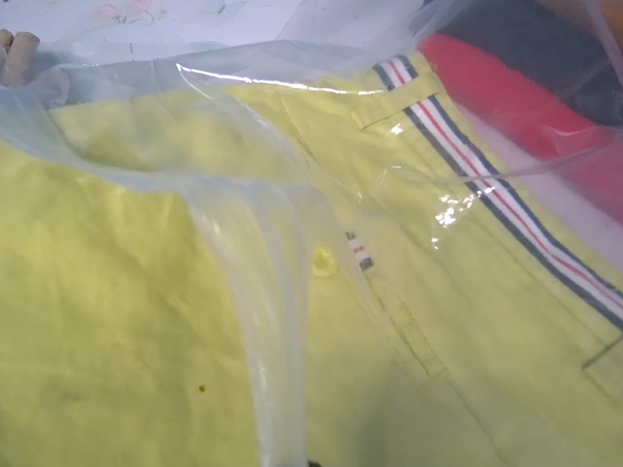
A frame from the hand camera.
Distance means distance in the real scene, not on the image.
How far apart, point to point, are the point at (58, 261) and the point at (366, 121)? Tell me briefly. About 183 millimeters apart.
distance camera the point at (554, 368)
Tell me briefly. Roughly 168 millimeters from the viewpoint.
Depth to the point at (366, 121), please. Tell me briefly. The camera is 237 millimeters from the point at (366, 121).
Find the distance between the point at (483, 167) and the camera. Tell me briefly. About 225 millimeters.
